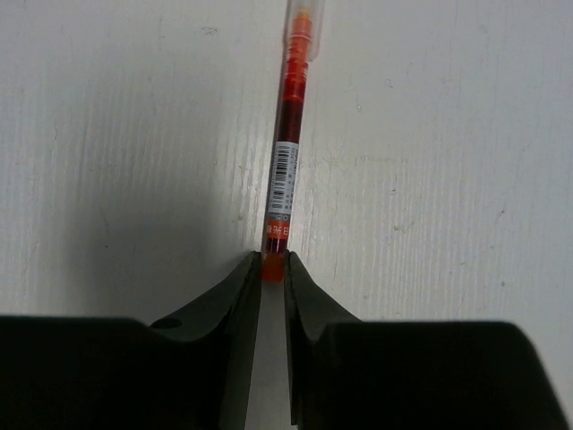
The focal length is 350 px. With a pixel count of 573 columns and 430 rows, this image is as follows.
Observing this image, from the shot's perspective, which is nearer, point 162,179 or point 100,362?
point 100,362

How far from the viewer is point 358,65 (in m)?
0.159

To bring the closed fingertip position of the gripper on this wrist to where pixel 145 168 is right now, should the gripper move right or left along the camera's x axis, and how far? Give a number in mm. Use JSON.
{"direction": "left", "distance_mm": 51}

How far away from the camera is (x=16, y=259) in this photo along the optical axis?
132 millimetres

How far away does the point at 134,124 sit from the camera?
14.0 centimetres

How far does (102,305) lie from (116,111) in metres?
0.078

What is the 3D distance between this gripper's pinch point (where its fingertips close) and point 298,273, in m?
0.033

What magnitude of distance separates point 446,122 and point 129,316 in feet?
0.552

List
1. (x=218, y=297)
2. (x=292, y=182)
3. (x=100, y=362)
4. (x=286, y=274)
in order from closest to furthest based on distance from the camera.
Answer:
1. (x=100, y=362)
2. (x=218, y=297)
3. (x=286, y=274)
4. (x=292, y=182)

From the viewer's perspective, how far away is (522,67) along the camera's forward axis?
0.178 metres

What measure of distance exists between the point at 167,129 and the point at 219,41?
4.3 centimetres

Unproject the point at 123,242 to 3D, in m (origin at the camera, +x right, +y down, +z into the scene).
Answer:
(-0.066, 0.009, 0.140)

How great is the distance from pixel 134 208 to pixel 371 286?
0.357 ft

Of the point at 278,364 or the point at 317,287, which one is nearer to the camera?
the point at 317,287

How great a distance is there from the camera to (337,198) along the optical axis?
6.24 inches

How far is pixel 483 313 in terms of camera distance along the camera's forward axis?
176 millimetres

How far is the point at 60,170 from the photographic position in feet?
0.443

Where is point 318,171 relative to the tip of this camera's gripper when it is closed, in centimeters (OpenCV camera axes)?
(2.0, -3.8, 0.7)

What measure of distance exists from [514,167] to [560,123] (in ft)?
0.122

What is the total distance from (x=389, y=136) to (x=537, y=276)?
111 millimetres

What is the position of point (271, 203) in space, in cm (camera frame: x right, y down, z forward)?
(-0.6, -0.7, 14.8)

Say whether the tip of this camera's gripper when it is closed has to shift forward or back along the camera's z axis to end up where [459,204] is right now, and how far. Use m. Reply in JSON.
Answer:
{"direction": "forward", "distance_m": 0.022}

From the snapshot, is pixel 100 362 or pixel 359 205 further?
pixel 359 205

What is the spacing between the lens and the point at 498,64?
175 millimetres

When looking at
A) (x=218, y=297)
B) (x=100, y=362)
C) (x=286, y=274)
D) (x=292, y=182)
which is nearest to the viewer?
(x=100, y=362)

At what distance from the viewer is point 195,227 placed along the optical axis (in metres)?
0.146

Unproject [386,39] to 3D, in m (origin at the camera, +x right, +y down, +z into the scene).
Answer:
(0.046, -0.084, 0.162)
